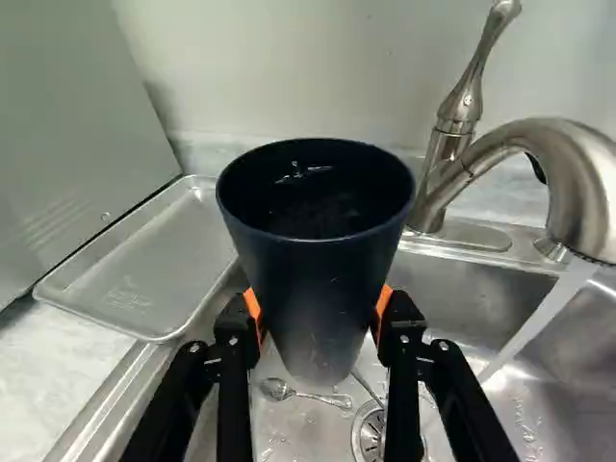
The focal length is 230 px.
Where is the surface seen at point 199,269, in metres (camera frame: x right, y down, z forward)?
(-0.167, 0.043, 0.326)

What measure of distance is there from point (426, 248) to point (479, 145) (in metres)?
0.174

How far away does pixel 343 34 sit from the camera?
323 mm

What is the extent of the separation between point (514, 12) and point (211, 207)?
467 mm

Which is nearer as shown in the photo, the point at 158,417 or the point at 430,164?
the point at 158,417

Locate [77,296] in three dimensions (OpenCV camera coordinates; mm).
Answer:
(-318, 76, 297)

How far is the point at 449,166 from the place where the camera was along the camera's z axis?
26.0 cm

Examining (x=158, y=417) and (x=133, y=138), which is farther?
(x=133, y=138)

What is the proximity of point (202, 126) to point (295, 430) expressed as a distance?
0.573m

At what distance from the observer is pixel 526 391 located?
0.368 meters

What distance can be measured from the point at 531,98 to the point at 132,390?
24.09 inches

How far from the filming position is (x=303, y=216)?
0.133 meters

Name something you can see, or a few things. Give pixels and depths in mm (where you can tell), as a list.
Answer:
- faucet [568, 188]: 122 mm
- spoon [280, 390]: 395 mm
- dark blue cup [313, 279]
- shallow metal tray [145, 265]: 335 mm

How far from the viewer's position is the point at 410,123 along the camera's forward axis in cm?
37.6

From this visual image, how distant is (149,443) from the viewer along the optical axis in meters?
0.079

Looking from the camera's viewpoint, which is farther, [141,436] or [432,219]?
[432,219]

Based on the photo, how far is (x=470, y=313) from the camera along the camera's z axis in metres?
0.388

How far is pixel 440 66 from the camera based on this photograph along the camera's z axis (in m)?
0.322
